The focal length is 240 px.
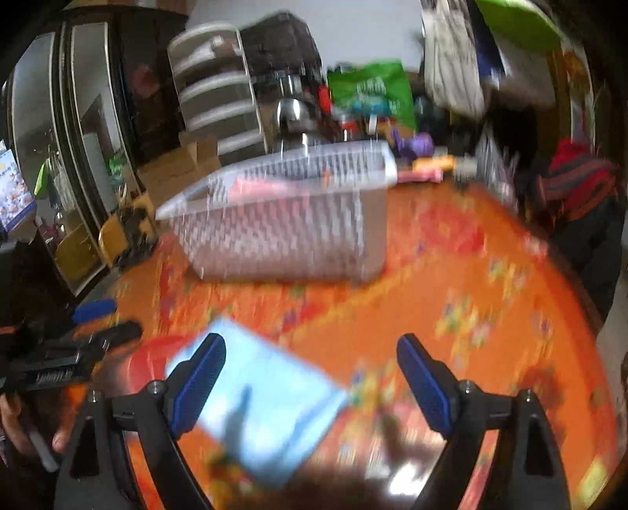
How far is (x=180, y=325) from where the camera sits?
0.917 feet

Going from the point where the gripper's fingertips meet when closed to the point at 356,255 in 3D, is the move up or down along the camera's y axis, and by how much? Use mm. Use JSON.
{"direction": "up", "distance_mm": 51}

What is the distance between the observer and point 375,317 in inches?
9.31

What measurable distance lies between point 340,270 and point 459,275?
0.487 ft

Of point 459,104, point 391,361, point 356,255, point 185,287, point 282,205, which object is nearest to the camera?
point 391,361

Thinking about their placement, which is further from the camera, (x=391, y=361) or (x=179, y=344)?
(x=179, y=344)

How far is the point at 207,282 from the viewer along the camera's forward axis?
34.6cm

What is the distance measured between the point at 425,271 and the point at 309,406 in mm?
211

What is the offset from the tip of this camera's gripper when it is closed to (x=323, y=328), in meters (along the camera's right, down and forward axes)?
(0.011, 0.023, 0.109)

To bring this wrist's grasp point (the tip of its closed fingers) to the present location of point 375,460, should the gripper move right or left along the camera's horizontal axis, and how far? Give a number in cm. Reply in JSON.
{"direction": "right", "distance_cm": 4.4}

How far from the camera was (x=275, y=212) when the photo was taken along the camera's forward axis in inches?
8.94

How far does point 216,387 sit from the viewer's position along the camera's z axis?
0.535 feet

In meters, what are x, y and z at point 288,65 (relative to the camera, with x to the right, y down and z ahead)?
(-0.102, -0.915, 0.789)

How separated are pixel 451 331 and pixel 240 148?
68.5 cm

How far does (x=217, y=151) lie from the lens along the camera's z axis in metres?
0.569

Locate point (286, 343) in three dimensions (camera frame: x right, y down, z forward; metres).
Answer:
(-0.024, 0.073, 0.231)

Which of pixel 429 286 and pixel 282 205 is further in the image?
pixel 429 286

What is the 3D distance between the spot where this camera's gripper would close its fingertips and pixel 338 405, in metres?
0.062

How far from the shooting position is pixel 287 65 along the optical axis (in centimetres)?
78.9

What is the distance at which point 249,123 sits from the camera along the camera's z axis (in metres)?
0.603

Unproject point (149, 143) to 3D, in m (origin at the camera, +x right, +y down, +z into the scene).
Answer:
(-0.818, -0.639, 0.897)

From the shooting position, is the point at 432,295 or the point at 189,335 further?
the point at 189,335

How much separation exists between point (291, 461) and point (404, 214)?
1.303 ft

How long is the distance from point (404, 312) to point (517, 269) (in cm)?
18.4

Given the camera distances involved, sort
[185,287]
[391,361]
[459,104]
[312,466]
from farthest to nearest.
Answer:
1. [459,104]
2. [185,287]
3. [391,361]
4. [312,466]

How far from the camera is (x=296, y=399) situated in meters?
0.145

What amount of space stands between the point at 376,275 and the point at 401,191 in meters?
0.303
